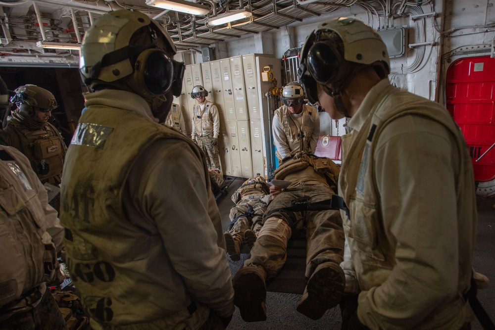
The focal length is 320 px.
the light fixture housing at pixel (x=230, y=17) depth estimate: 3.32 m
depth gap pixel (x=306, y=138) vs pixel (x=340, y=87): 2.62 m
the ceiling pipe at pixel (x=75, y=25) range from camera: 4.01 m
